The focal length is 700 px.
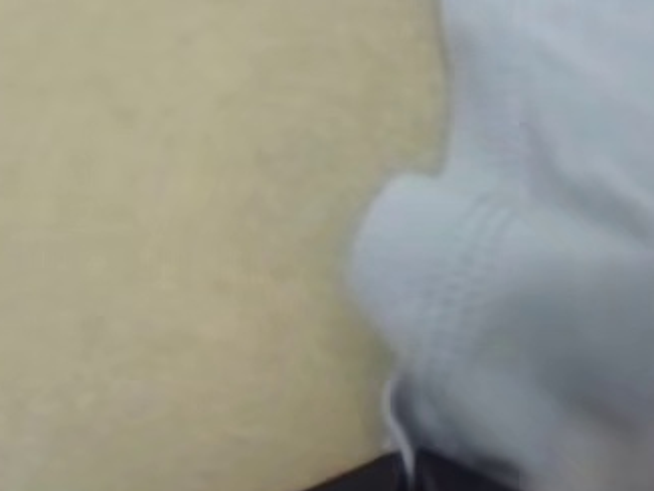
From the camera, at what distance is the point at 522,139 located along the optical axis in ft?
0.39

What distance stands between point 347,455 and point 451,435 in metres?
0.02

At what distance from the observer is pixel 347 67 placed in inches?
5.18

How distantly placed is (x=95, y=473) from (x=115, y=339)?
1.03 inches

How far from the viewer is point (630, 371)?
0.11m

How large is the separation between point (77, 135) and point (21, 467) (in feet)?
0.22

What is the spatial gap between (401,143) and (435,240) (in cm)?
2.3

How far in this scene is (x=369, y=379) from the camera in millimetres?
119

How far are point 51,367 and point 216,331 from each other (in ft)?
0.12

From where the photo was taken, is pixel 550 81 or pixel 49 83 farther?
pixel 49 83

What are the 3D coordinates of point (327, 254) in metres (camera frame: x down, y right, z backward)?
(0.002, 0.000, -0.125)

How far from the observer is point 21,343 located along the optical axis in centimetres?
13.0

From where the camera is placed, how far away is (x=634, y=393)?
0.11 metres

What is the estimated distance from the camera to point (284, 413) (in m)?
0.12

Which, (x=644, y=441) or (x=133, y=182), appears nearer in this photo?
(x=644, y=441)

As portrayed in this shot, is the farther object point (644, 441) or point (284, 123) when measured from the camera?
point (284, 123)

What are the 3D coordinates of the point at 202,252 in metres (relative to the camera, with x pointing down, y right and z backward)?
(0.001, -0.023, -0.128)

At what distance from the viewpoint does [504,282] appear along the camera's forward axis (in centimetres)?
10.9

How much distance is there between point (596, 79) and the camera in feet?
0.39

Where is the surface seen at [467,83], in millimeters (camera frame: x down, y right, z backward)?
(-31, 26, -126)

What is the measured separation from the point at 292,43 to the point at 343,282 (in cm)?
4.9
